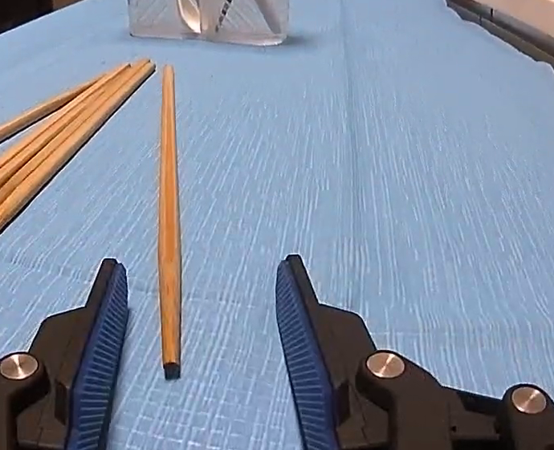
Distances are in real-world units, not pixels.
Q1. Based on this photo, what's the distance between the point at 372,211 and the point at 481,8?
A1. About 0.563 meters.

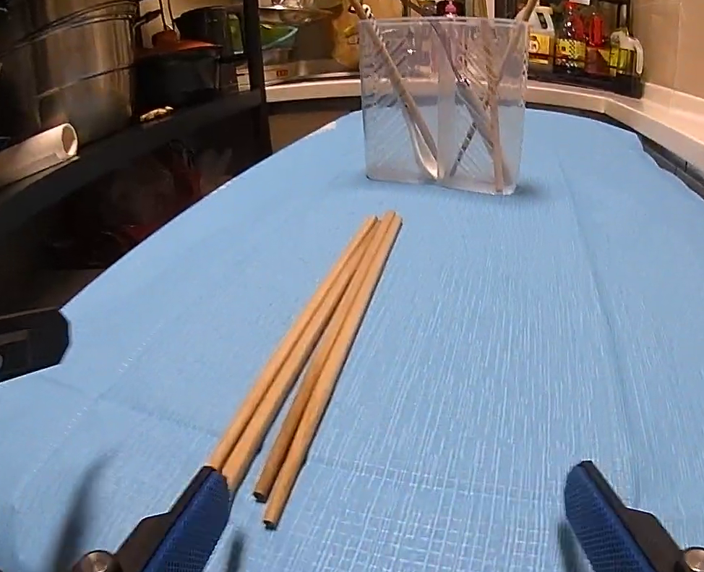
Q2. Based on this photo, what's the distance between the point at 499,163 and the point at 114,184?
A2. About 0.699 meters.

